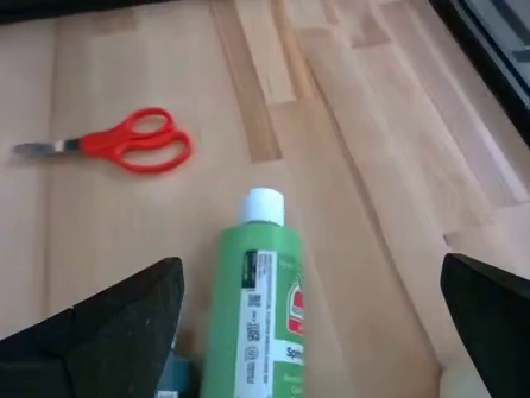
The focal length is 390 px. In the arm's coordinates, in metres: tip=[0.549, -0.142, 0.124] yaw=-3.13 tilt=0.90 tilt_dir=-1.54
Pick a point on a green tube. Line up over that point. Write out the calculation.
Green tube: at (256, 323)
Spot straight below the gripper: (311, 363)
Error right in the image ~ -0.028 m
Error up in the image ~ 0.009 m
Image right, in the arm's axes = (cos(yaw), sin(yaw)) = (cos(-3.13), sin(-3.13)) = (-1.000, -0.012)
Image up, in the arm's axes = (-sin(yaw), cos(yaw)) = (0.012, -1.000)
Move = error right * image right + error up * image up = -0.028 * (-1.000, -0.012) + 0.009 * (0.012, -1.000) = (0.028, -0.009) m
New position = tip + move = (0.549, -0.142) + (0.028, -0.009) = (0.577, -0.151) m
Length of the move = sqrt(0.028**2 + (-0.009)**2) = 0.029 m
Lined up to begin with (within 0.02 m)? 0.029 >= 0.02, so no
